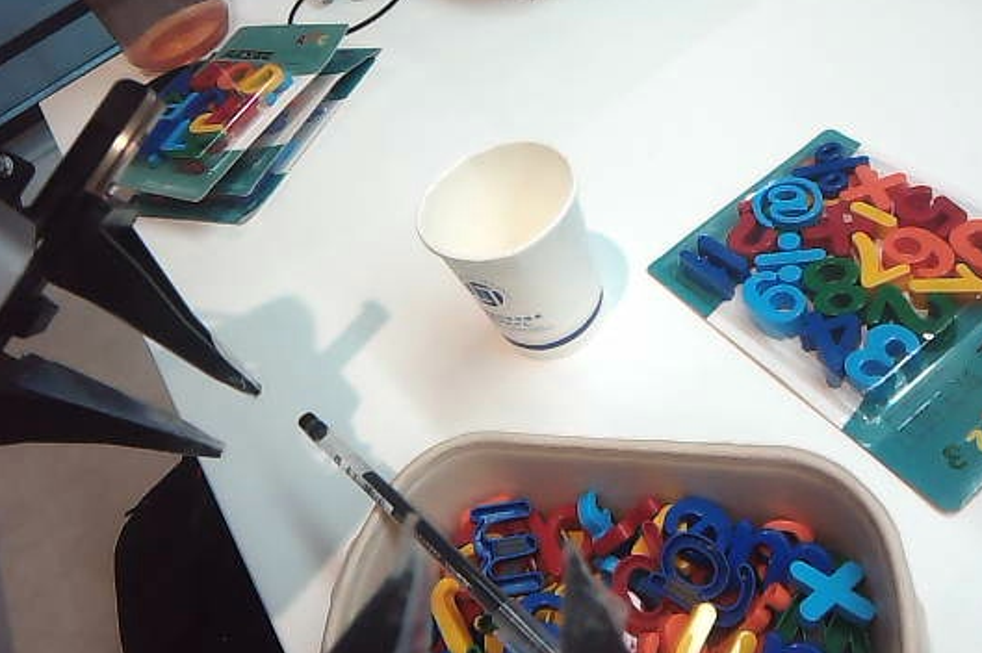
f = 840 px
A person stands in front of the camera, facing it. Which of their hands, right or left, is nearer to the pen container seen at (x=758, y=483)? Left
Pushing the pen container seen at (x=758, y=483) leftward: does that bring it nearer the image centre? Yes
